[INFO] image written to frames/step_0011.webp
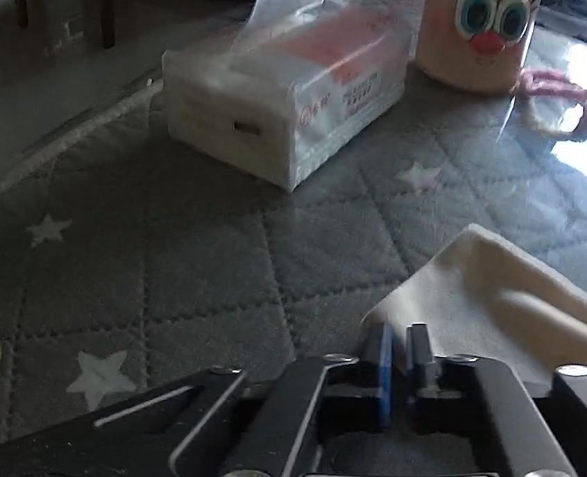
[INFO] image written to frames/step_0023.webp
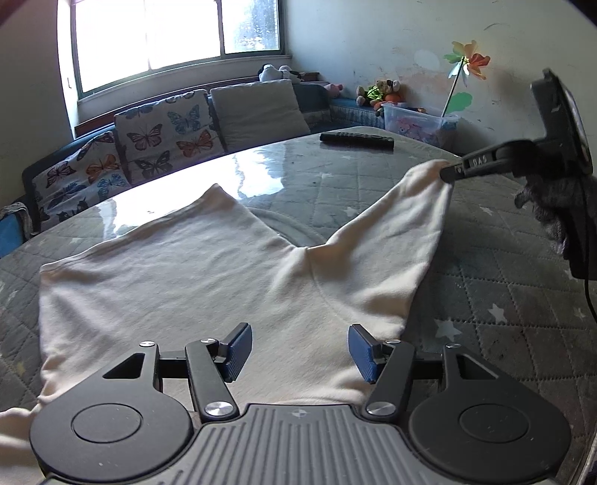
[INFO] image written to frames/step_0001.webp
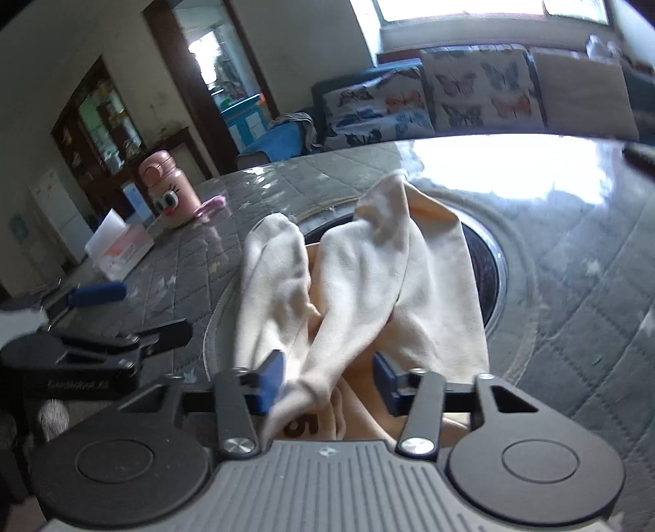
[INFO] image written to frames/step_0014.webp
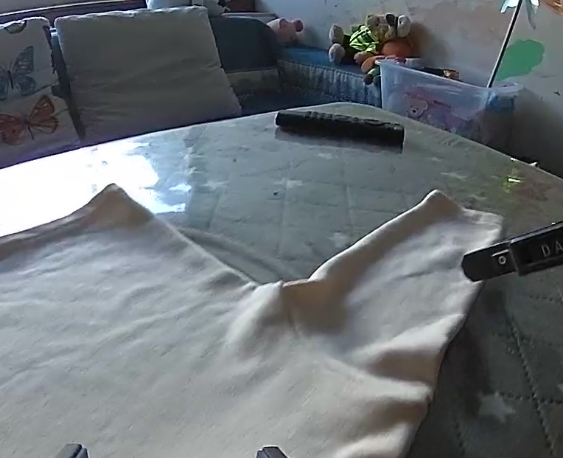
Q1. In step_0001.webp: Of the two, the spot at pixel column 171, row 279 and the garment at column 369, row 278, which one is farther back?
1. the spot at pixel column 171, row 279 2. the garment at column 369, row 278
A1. 1.

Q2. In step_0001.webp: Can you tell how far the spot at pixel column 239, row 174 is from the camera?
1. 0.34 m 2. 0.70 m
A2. 2.

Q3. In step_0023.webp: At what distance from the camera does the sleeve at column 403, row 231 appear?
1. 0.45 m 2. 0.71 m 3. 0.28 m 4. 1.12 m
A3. 3.

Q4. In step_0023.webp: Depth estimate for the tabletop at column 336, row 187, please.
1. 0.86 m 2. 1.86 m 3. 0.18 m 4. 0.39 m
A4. 4.

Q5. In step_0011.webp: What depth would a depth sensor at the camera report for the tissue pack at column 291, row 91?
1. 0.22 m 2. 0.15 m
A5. 1.

